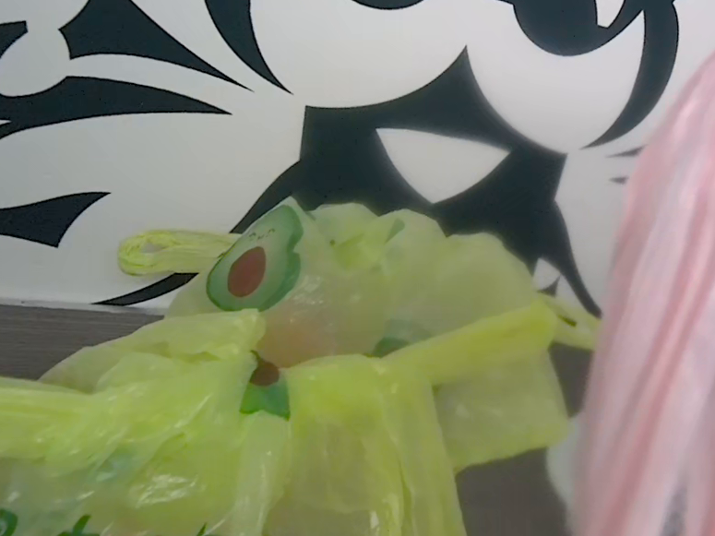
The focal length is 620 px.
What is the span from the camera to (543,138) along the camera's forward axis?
1.802 feet

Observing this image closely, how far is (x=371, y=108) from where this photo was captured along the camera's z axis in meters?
0.538

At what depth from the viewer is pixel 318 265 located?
367 mm

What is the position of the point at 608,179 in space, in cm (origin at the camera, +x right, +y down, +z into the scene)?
(24.5, -8.2, 57.2)

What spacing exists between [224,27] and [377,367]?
1.076 ft

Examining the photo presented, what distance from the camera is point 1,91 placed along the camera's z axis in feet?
1.753

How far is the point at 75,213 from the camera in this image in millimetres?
584

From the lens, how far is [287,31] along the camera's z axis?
0.508 metres

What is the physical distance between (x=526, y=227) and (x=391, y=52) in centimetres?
20.5

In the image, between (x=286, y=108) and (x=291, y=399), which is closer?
(x=291, y=399)

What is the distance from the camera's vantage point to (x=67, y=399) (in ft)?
0.736

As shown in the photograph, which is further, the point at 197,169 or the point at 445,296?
the point at 197,169

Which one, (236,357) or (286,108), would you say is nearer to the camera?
(236,357)

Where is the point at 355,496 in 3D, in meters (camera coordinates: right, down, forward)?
(0.003, 0.087, 0.277)

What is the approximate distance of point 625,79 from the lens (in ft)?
1.694

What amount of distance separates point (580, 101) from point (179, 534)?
0.447 meters

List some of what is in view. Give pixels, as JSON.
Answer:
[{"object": "bag handle", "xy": [710, 280]}]

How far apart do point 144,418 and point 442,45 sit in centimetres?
37.5
